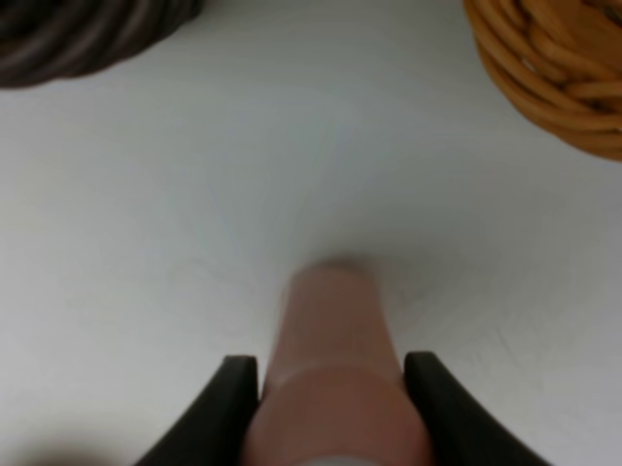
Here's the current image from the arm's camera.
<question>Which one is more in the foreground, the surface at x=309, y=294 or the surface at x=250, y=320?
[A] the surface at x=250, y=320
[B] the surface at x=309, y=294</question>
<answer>B</answer>
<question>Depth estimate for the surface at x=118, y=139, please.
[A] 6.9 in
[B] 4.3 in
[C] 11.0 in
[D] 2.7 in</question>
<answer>A</answer>
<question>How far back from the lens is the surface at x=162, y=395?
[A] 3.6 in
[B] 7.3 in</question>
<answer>B</answer>
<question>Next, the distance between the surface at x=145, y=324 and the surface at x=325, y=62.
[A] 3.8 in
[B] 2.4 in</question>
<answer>A</answer>
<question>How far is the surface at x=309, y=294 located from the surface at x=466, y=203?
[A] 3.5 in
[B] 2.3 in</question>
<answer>B</answer>
